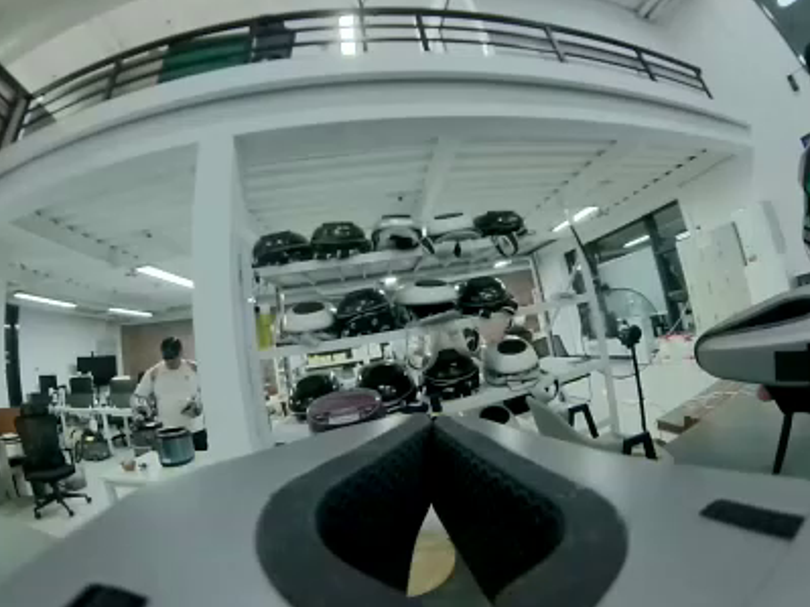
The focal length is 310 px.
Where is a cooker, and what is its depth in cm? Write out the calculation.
Position in the image: (344, 407)
Opposite edges: (307, 416), (383, 398)
Size in the image = sqrt((383 - 307)^2 + (416 - 398)^2) = 78 px
Real size ≈ 24.1 cm
Distance = focal length * real size / size in the image = 310 * 24.1 / 78 = 95.8 cm
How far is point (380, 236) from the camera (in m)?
1.674
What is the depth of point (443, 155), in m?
2.464
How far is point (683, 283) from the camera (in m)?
4.050
